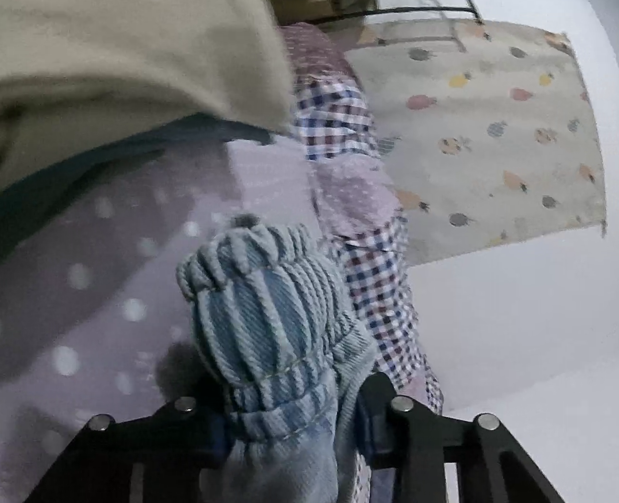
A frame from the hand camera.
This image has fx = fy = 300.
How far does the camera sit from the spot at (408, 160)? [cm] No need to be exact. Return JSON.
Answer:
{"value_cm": 121}
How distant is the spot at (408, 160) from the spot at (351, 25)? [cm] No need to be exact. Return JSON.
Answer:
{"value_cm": 66}
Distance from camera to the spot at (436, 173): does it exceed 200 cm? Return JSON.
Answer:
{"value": false}
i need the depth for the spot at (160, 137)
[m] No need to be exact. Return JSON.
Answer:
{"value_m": 0.10}
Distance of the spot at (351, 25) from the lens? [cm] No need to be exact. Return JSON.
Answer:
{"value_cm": 100}
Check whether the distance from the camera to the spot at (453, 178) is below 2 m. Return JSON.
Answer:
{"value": true}
